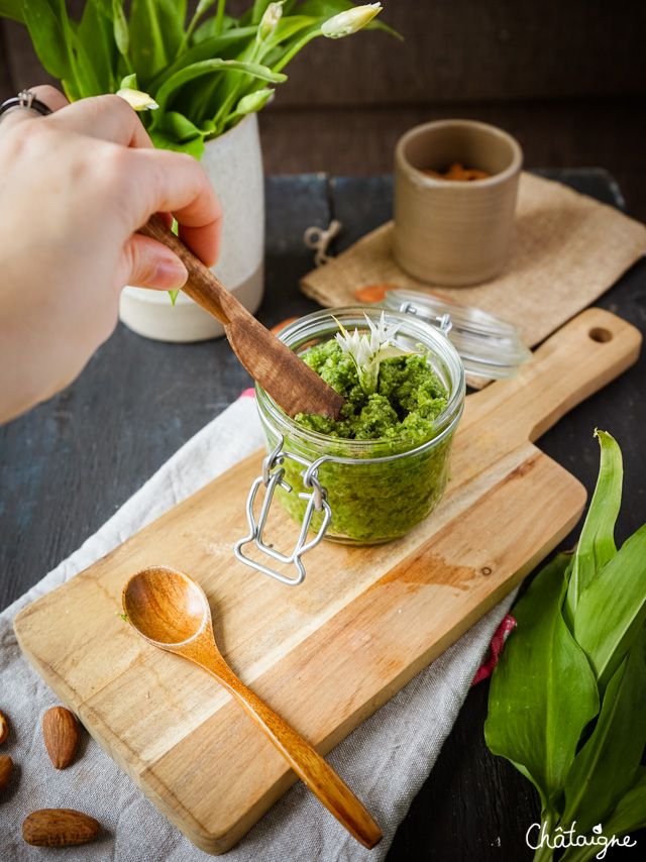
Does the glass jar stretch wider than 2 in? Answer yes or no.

Yes.

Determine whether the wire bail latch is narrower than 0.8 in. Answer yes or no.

No.

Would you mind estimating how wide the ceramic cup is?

2.9 in.

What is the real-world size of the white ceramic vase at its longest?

5.4 in.

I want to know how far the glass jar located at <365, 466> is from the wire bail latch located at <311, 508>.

1.2 in.

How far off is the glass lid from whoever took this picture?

25.3 in.

